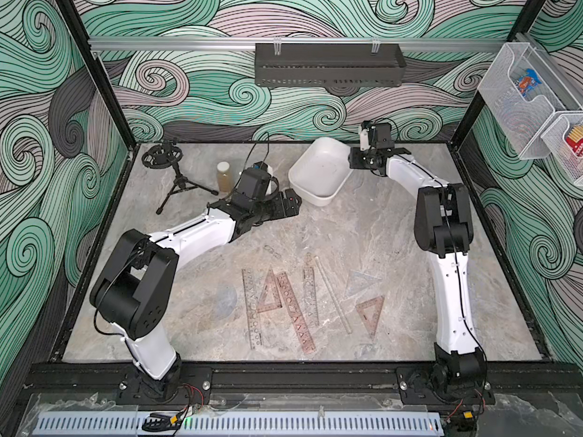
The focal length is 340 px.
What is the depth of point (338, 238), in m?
0.994
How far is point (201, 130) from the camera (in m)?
1.241
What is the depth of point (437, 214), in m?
0.656
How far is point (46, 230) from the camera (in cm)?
82.7
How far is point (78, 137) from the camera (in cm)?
96.4
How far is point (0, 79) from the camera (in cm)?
70.0
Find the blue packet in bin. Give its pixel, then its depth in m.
(530, 78), 0.850 m
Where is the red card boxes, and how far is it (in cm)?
(582, 139), 67.5 cm
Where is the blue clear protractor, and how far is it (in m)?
(226, 297), 0.883 m
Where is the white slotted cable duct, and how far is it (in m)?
(412, 423), 0.712 m
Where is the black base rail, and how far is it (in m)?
(43, 377), 0.763 m
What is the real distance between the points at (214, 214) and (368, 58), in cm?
63.7
